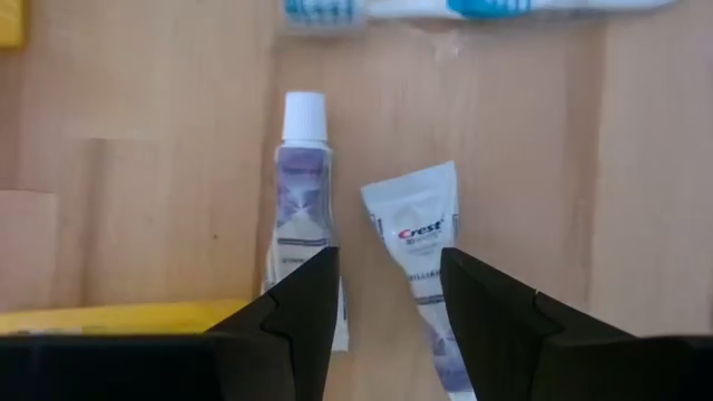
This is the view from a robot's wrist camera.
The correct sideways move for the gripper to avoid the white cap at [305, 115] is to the right.
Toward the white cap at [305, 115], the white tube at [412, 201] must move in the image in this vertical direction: up.
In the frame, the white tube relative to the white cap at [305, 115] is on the right.
